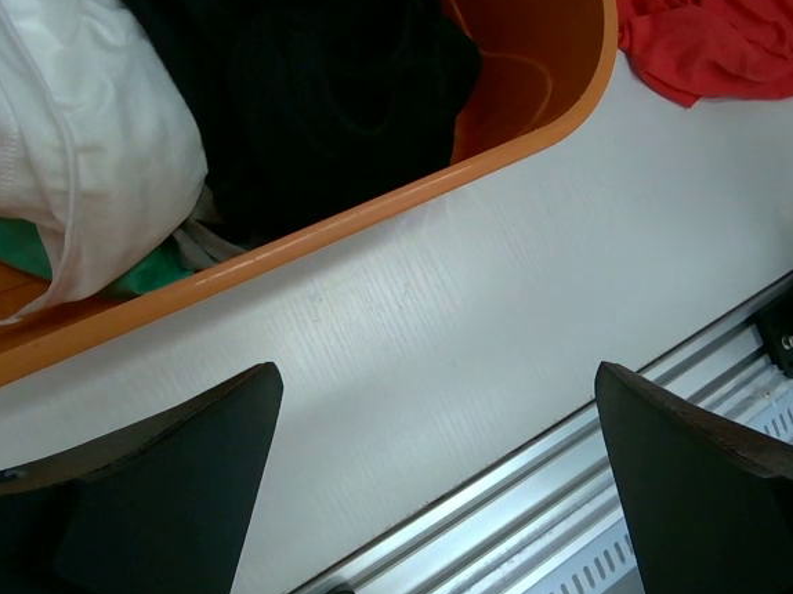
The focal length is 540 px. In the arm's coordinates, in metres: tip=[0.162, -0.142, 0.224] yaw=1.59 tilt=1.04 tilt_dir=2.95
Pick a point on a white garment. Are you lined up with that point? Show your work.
White garment: at (100, 148)
Where the gripper would land if lowered straight down: (330, 372)
Offset right in the picture ≈ -0.109 m
Offset up in the picture ≈ 0.086 m
Picture right, in the arm's axes = (cos(yaw), sin(yaw)) = (cos(1.59), sin(1.59)) = (-0.019, 1.000)
Picture up, in the arm's axes = (-sin(yaw), cos(yaw)) = (-1.000, -0.019)
Move = offset right × picture right + offset up × picture up = -0.109 × (-0.019, 1.000) + 0.086 × (-1.000, -0.019) = (-0.084, -0.111) m
New position = tip + move = (0.162, -0.142) + (-0.084, -0.111) = (0.078, -0.253) m
Distance to move = √((-0.084)² + (-0.111)²) = 0.139 m
Lined up (within 0.02 m)? 0.139 ≥ 0.02, so no
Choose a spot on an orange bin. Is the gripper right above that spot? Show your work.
Orange bin: at (542, 25)
Where the gripper would land if lowered straight down: (330, 372)
Offset right in the picture ≈ 0.090 m
Offset up in the picture ≈ 0.184 m
Picture right, in the arm's axes = (cos(yaw), sin(yaw)) = (cos(1.59), sin(1.59)) = (-0.019, 1.000)
Picture up, in the arm's axes = (-sin(yaw), cos(yaw)) = (-1.000, -0.019)
Move = offset right × picture right + offset up × picture up = 0.090 × (-0.019, 1.000) + 0.184 × (-1.000, -0.019) = (-0.186, 0.087) m
New position = tip + move = (0.162, -0.142) + (-0.186, 0.087) = (-0.024, -0.055) m
Distance to move = √((-0.186)² + 0.087²) = 0.205 m
Lined up (within 0.02 m)? 0.205 ≥ 0.02, so no
